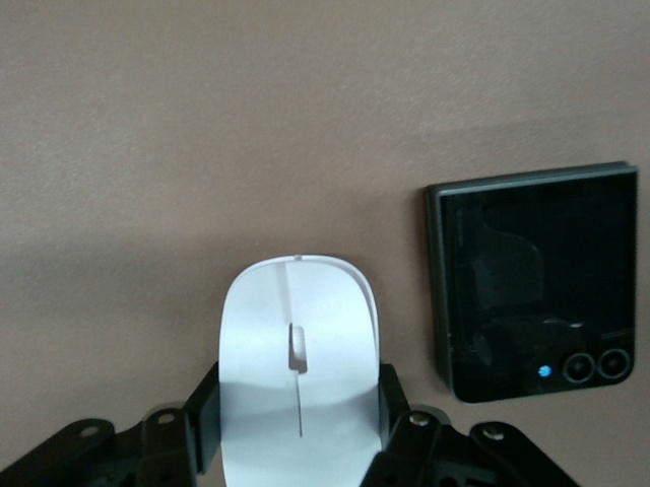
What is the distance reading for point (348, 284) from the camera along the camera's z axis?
135 mm

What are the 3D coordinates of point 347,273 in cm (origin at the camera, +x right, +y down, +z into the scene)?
(0.7, 0.9, 13.6)

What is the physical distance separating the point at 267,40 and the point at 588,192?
125 millimetres

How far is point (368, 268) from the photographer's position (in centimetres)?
15.1

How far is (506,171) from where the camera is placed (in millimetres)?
148

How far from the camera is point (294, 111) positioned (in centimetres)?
14.2

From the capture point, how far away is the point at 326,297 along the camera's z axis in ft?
0.441

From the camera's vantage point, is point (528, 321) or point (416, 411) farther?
point (528, 321)

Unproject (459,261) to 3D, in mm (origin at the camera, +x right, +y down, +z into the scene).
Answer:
(46, 5, 139)

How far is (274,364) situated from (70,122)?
113mm

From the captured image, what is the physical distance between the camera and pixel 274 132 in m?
0.143

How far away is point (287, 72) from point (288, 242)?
0.062m

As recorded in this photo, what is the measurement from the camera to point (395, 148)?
0.477 feet

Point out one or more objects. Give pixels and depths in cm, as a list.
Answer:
- black phone (537, 294): 14.1 cm
- white mouse (301, 325): 13.4 cm

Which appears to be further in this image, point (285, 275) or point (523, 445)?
point (285, 275)

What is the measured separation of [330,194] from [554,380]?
0.358 ft

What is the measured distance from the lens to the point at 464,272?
0.140 metres
